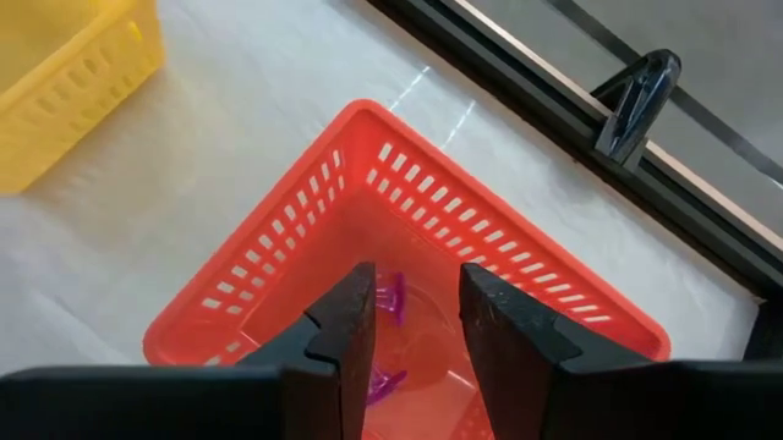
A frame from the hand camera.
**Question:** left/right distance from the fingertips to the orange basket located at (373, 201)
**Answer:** 1.9 cm left

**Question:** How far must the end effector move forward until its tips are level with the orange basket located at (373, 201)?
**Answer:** 9.0 cm

